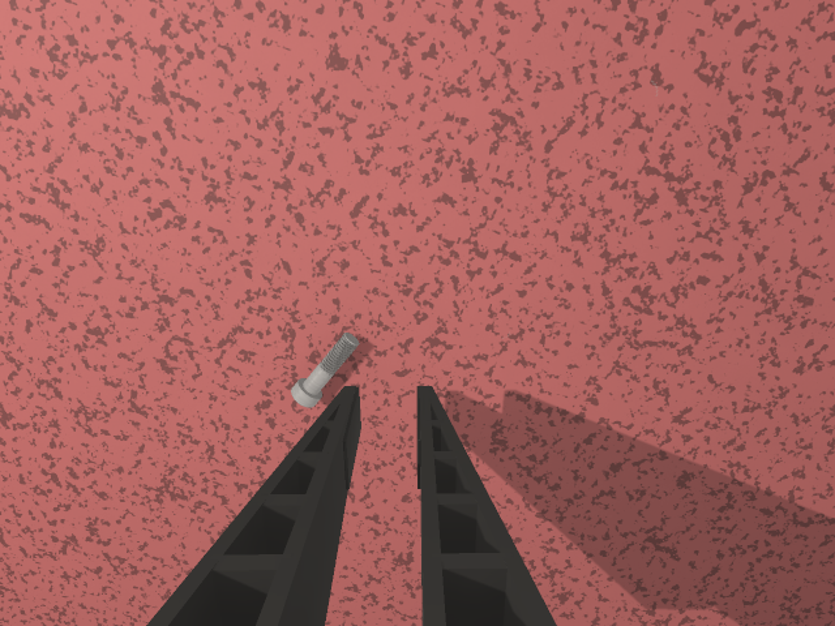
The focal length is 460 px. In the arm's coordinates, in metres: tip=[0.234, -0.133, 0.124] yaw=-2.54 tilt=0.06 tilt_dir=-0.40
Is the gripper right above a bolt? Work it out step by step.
Bolt: at (322, 372)
Where the gripper would land: (397, 361)
Gap right in the picture ≈ -0.031 m
Gap up in the picture ≈ -0.002 m
Picture right, in the arm's axes = (cos(yaw), sin(yaw)) = (cos(-2.54), sin(-2.54)) = (-0.824, -0.566)
Picture up, in the arm's axes = (-sin(yaw), cos(yaw)) = (0.566, -0.824)
Move = gap right × picture right + gap up × picture up = -0.031 × (-0.824, -0.566) + (-0.002) × (0.566, -0.824) = (0.024, 0.019) m
New position = tip + move = (0.234, -0.133) + (0.024, 0.019) = (0.258, -0.114) m
Length of the move = √(0.024² + 0.019²) = 0.031 m
Lined up (within 0.02 m)? 0.031 ≥ 0.02, so no
